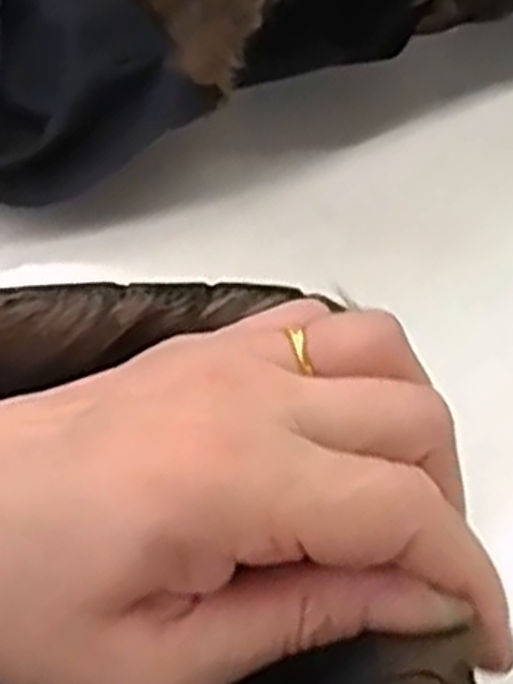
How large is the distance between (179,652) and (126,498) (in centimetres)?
3.5

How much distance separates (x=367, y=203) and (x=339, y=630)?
23.7cm

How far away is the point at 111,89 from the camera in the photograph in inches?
16.29

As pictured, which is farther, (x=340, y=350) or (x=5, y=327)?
(x=5, y=327)

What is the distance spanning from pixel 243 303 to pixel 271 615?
0.260ft

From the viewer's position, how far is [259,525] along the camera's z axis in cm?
18.9

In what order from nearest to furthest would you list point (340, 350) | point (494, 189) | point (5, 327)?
1. point (340, 350)
2. point (5, 327)
3. point (494, 189)

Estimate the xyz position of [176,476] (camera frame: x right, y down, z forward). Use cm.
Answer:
(-1.5, 2.5, 18.7)

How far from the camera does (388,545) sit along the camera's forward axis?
199 millimetres

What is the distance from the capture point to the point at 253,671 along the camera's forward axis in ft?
0.685

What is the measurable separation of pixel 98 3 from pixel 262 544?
0.321 meters

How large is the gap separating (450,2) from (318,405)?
28.4cm

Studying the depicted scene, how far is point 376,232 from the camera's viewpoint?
1.330 feet

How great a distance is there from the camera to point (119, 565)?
0.617ft

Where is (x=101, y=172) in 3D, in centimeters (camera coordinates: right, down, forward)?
(-6.2, -6.8, 39.7)

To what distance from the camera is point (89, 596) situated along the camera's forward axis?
7.48 inches

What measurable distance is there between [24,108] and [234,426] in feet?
0.872

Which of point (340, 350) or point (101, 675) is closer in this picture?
point (101, 675)

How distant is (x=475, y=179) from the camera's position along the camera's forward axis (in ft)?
1.385

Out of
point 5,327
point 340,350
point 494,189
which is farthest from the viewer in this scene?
point 494,189

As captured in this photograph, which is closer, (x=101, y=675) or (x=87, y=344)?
(x=101, y=675)

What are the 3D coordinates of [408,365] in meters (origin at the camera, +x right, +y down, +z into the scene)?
(0.034, 0.005, 0.225)

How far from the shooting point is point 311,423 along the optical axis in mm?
209
